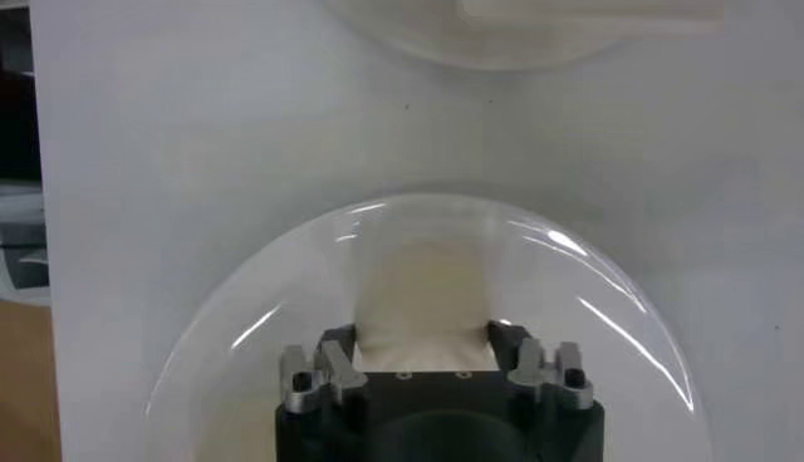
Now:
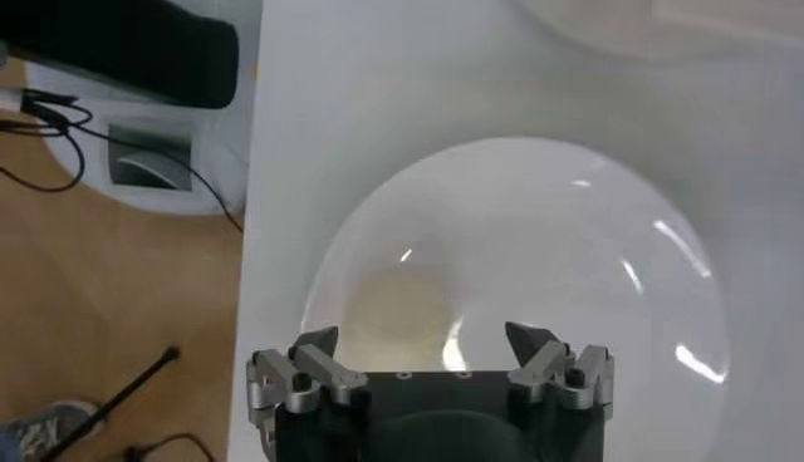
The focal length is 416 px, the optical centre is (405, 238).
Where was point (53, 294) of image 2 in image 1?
out of view
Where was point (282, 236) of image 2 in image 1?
[110, 374]
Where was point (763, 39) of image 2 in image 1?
[662, 26]
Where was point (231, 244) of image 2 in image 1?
hidden
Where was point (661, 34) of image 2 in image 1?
[540, 38]
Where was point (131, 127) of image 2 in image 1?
[27, 222]
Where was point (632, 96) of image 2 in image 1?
[522, 117]
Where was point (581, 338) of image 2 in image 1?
hidden
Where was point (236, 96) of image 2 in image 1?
hidden
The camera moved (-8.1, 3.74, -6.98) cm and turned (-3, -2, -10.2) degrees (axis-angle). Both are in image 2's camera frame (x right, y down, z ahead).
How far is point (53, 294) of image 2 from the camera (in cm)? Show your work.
In image 1: out of view, so can't triangulate
Estimated depth ≈ 107.5 cm
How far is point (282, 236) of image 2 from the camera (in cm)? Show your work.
In image 1: (110, 374)
Lens distortion: small
With the camera's turn undone = (110, 374) rotated by (3, 2, 10.2) degrees = (118, 297)
Parallax in x = 118 - 282 = -164 px
Pixels from centre = 118 - 405 = -287 px
Depth = (focal length · move right - pixels from centre · move ahead) / parallax = (416 · (-8.1) - (-287) · (-6.98)) / (-164) = (-3369.6 - 2003.26) / (-164) = -5372.86 / (-164) = 32.8 cm
